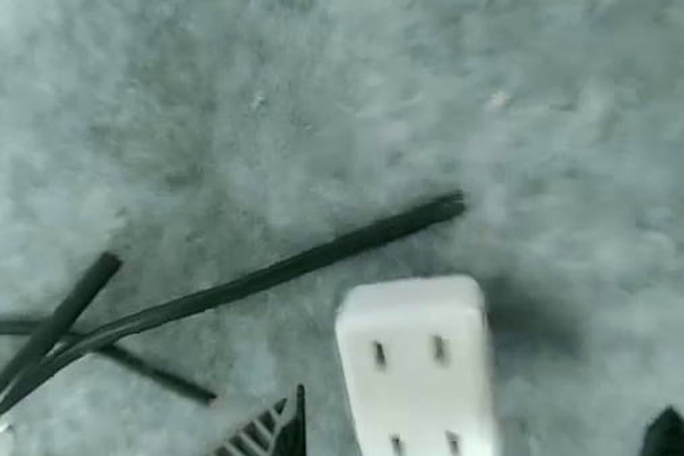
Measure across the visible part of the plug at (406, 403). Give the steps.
True size: about 3.0 cm
Edges: (352, 411), (491, 391)
Size in the image = sqrt((491 - 352)^2 + (411 - 391)^2) = 140 px
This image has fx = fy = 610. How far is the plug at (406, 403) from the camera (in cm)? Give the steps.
Distance from the camera = focal length * true size / size in the image = 610 * 3.0 / 140 = 13.1 cm
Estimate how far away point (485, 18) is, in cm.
11.7
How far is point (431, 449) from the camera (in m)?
0.13
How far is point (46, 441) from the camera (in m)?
0.17
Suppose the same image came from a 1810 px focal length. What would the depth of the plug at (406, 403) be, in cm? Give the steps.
Distance from the camera = focal length * true size / size in the image = 1810 * 3.0 / 140 = 38.8 cm
